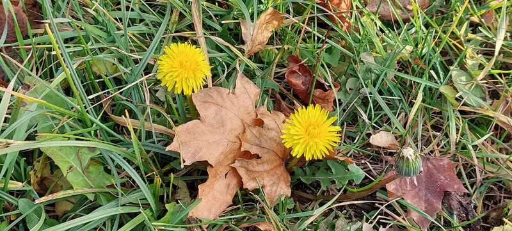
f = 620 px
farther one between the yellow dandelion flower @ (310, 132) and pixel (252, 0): Pixel (252, 0)
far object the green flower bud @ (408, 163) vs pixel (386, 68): Pixel (386, 68)
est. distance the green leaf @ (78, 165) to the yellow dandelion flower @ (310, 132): 167 millimeters
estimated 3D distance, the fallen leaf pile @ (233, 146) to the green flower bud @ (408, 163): 124 millimeters
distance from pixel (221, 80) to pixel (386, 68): 134 millimeters
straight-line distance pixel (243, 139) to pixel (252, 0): 131 millimeters
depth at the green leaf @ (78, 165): 444 millimeters
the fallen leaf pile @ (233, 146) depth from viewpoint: 457 millimeters
